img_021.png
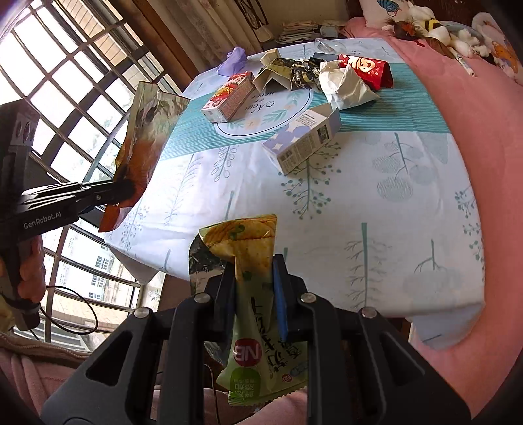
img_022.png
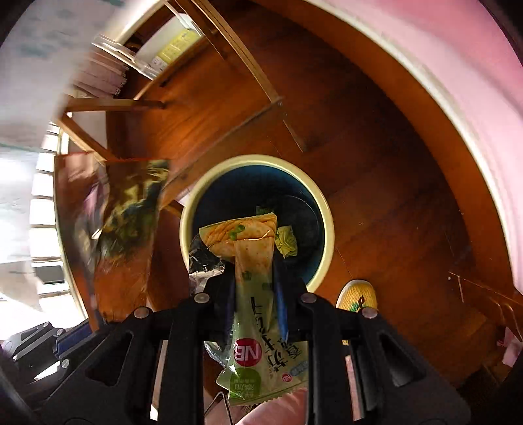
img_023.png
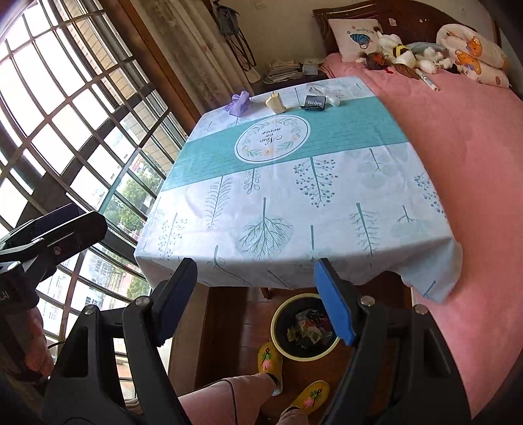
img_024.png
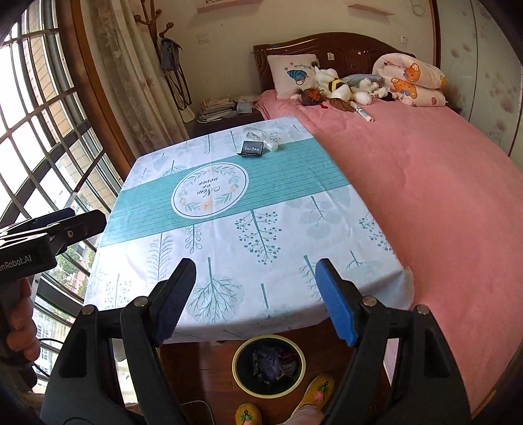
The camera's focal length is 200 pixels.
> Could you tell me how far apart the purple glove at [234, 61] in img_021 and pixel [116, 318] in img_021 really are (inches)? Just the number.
40.5
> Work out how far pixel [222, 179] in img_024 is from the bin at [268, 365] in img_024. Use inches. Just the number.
26.6
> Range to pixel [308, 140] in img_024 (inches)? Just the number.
22.4
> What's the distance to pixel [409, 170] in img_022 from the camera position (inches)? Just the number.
16.2
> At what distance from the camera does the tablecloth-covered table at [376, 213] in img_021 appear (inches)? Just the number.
7.1
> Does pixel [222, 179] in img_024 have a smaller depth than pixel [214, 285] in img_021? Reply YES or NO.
NO
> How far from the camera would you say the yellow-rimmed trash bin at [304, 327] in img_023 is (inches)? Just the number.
26.6
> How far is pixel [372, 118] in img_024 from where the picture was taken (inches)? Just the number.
35.6
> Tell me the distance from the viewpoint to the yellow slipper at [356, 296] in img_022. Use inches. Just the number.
16.1
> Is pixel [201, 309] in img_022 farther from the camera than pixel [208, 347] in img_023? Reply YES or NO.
NO
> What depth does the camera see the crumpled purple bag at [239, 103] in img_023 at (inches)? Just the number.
23.8
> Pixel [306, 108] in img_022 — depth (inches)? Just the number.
20.4
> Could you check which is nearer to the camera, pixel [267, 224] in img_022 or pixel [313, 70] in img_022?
pixel [267, 224] in img_022
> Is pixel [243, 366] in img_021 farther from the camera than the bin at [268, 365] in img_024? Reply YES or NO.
NO
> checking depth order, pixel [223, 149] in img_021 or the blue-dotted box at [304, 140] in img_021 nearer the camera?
blue-dotted box at [304, 140] in img_021
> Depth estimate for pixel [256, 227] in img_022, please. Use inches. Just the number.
4.8
